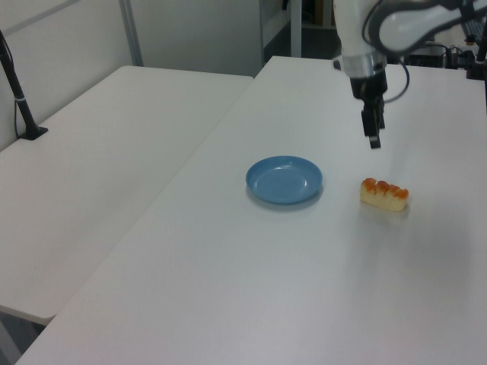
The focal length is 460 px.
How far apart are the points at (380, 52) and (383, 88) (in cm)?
14.7
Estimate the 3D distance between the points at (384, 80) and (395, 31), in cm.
18.9
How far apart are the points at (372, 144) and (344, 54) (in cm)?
21.1
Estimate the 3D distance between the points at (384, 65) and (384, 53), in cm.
11.7
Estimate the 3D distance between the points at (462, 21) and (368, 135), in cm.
29.6
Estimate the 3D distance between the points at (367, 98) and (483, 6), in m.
0.28
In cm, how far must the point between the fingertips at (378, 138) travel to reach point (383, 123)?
4.7
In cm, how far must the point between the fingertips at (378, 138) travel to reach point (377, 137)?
5.8
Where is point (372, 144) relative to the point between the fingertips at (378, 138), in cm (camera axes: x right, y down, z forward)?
-2.7, 2.0, -4.7
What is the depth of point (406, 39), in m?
0.82
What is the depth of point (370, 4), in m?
0.90
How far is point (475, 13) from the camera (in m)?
0.78
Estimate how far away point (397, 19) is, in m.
0.81
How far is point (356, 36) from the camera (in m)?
0.93
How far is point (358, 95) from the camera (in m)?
1.01
